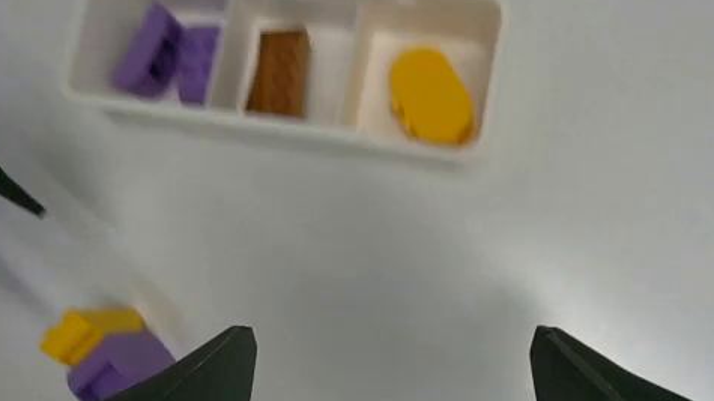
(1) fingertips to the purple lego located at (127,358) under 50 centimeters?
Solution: yes
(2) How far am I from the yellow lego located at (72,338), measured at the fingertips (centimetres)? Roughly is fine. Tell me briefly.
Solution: The yellow lego located at (72,338) sits 28 centimeters from the gripper's fingertips.
